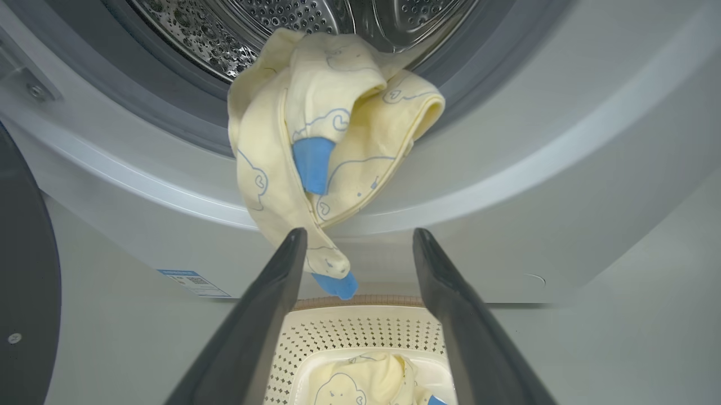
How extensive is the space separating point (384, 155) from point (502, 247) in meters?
0.18

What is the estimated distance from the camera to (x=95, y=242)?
0.64 meters

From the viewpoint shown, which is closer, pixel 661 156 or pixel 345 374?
pixel 661 156

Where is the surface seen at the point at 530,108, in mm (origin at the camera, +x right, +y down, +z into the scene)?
(110, -56, 175)

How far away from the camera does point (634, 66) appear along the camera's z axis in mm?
144

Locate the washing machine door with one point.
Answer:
(28, 281)

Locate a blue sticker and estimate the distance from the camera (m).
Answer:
(195, 283), 0.430 m

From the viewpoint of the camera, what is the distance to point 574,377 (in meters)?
0.35

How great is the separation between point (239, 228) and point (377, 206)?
0.472ft

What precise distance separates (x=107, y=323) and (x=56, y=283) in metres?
0.40

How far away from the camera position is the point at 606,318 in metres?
0.39

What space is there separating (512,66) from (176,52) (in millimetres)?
263

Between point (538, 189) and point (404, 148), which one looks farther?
point (538, 189)

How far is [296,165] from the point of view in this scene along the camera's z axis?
184 mm

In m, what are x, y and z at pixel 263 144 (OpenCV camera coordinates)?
(-0.066, -0.036, 0.194)

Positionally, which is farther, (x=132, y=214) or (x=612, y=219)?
(x=132, y=214)

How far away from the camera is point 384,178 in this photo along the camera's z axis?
7.01 inches

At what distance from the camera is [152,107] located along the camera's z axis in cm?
19.7

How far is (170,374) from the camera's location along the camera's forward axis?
0.42m
